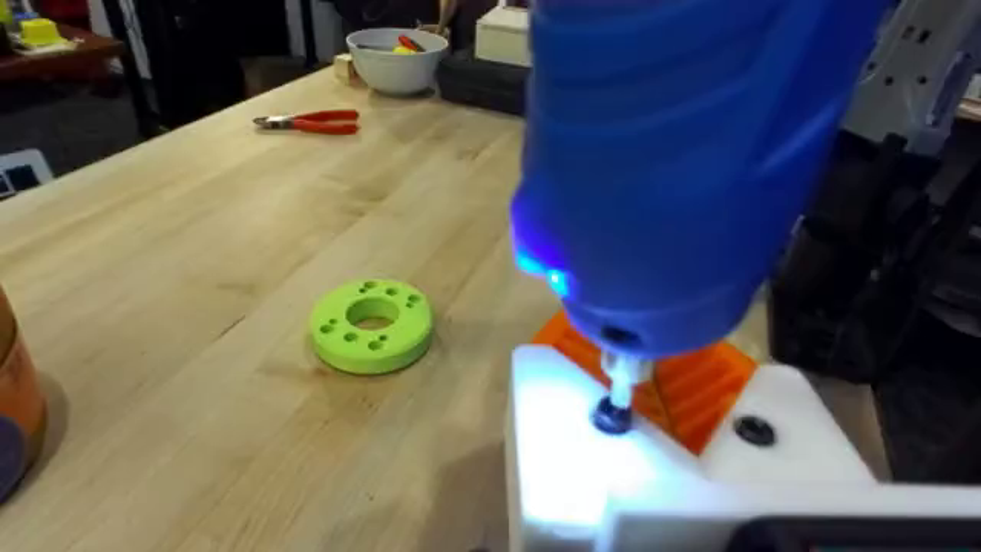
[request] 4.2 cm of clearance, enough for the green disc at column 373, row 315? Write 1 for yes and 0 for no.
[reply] 0
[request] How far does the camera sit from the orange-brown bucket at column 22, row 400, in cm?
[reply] About 29.1 cm from the camera.
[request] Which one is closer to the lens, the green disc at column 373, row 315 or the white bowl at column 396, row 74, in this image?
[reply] The green disc is closest.
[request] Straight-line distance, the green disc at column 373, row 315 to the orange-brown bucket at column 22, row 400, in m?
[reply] approx 0.207 m
